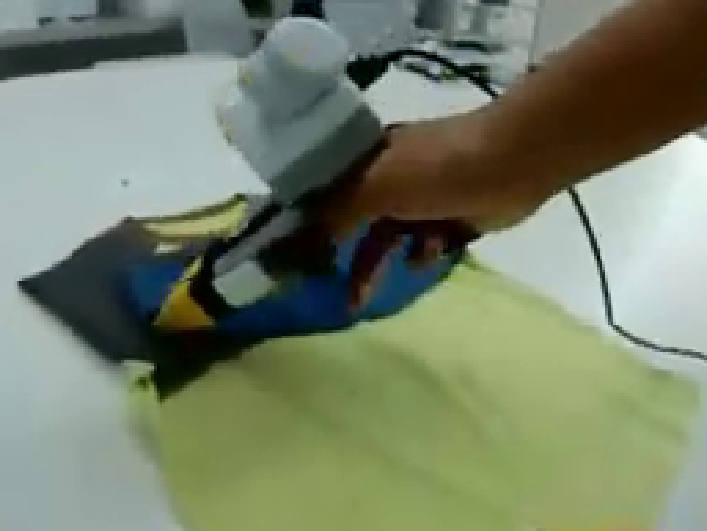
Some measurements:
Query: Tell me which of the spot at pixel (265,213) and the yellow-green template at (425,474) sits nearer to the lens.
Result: The yellow-green template at (425,474).
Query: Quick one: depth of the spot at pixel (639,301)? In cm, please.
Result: Approx. 53.1 cm.
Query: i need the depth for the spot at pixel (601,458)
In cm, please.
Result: Approx. 32.9 cm.
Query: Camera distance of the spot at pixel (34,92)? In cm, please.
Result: Approx. 83.0 cm.
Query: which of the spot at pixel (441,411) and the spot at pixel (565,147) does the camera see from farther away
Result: The spot at pixel (441,411).
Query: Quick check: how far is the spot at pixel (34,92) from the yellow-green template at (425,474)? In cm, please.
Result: Approx. 87.0 cm.
